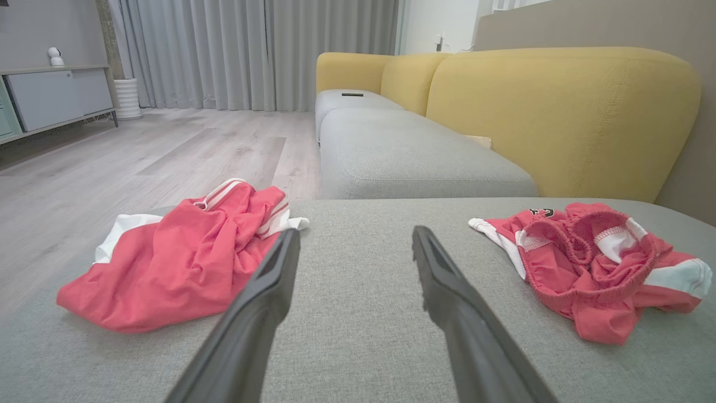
Query: How far is point (x=220, y=170) from me, looking through this camera?
Result: 165.7 cm
Query: How far is point (x=169, y=70) from me, looking through this camera?
Result: 332.2 cm
Query: How far is point (x=293, y=146) from me, looking through this camera?
Result: 219.2 cm
Query: How far is point (x=42, y=320) from me, looking through this camera?
Result: 25.1 cm
